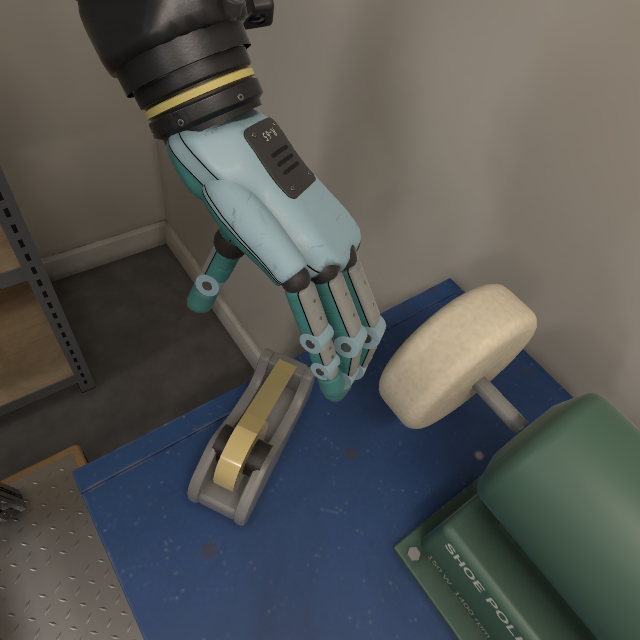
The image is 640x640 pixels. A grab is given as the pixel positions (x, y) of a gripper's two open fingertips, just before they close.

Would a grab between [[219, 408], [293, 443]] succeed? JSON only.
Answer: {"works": true}

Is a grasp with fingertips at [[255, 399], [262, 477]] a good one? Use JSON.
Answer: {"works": false, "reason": "too_narrow"}

